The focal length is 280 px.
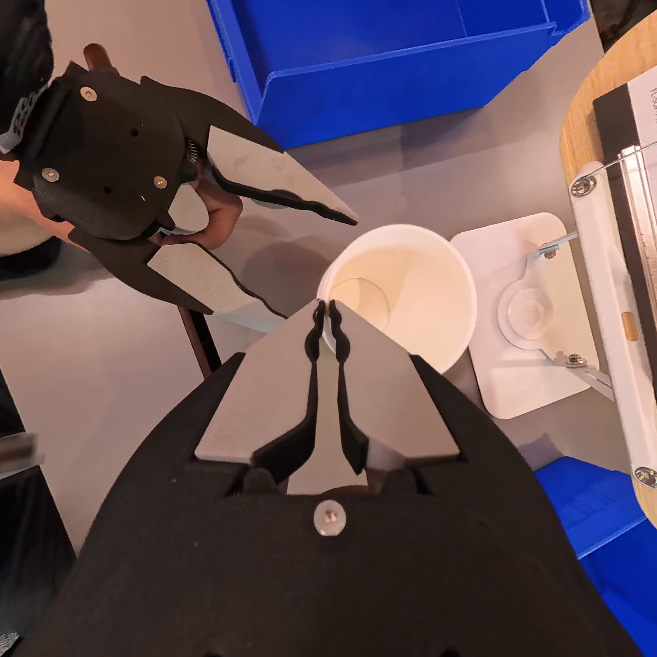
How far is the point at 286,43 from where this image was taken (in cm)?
29.2

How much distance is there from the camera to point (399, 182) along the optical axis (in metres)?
0.312

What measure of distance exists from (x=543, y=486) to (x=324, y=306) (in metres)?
0.351

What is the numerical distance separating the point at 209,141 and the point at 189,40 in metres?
0.243

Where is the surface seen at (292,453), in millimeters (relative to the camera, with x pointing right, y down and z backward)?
(-9, 32, -69)

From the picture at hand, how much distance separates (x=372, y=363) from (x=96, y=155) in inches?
6.16

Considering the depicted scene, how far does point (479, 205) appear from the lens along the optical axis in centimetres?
32.8

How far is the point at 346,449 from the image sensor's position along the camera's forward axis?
0.254 ft

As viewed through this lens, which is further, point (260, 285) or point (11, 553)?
point (11, 553)

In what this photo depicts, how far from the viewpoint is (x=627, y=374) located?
17.3 centimetres

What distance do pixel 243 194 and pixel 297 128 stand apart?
146mm

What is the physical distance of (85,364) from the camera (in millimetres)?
258

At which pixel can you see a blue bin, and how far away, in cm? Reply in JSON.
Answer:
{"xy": [391, 71], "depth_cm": 22.0}

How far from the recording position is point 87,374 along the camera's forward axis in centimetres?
25.8

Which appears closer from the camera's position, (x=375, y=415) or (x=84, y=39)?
(x=375, y=415)

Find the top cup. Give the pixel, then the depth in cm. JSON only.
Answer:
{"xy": [401, 291], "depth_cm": 19.1}

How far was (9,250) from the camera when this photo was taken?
0.210 meters

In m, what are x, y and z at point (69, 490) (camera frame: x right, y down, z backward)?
(-0.239, 0.149, -0.255)

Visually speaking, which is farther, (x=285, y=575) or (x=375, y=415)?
(x=375, y=415)
